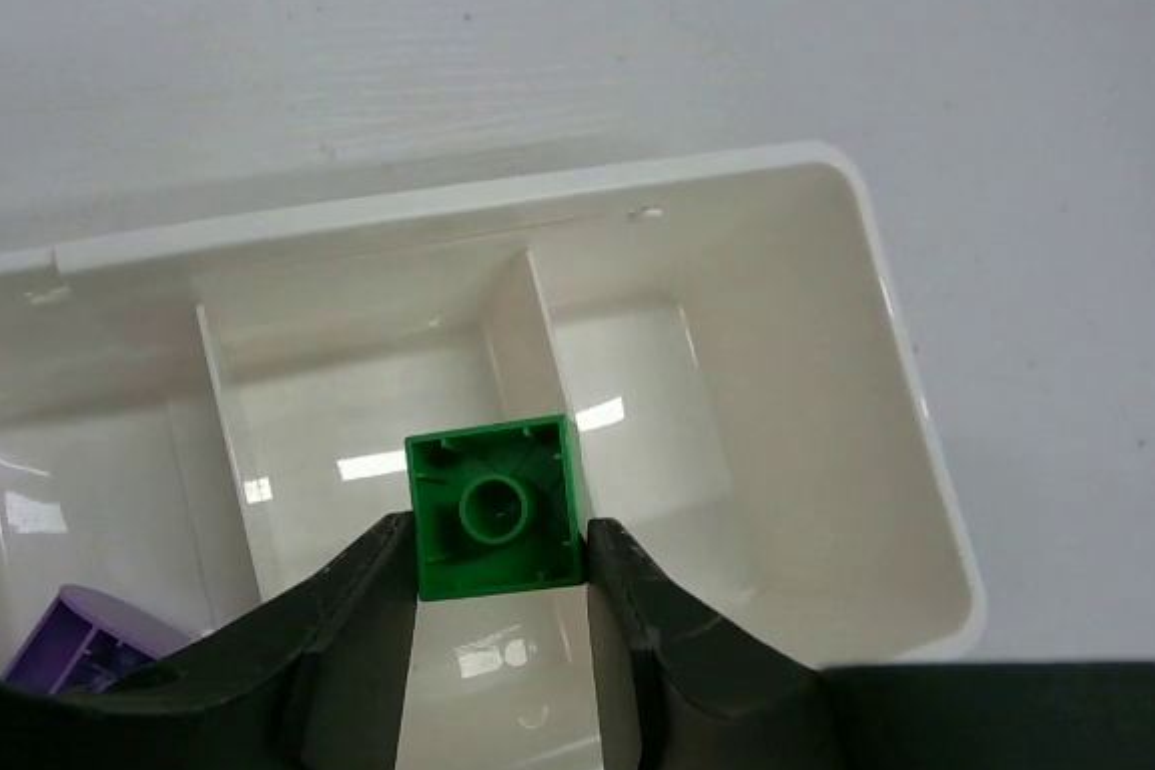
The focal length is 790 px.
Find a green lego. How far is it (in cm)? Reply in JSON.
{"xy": [498, 496], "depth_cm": 15.1}
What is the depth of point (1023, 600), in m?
0.324
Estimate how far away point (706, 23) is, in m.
0.321
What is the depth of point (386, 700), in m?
0.113
